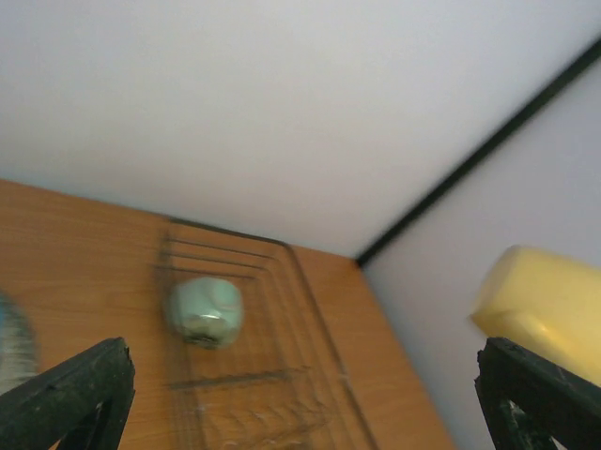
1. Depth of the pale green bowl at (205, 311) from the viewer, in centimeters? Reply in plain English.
Looking through the camera, the pale green bowl at (205, 311) is about 51.6 cm away.
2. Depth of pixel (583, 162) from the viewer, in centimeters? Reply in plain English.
Looking through the camera, pixel (583, 162) is about 75.3 cm away.
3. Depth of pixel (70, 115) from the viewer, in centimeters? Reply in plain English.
Looking through the camera, pixel (70, 115) is about 51.6 cm away.
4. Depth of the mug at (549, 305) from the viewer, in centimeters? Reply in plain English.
Looking through the camera, the mug at (549, 305) is about 19.8 cm away.
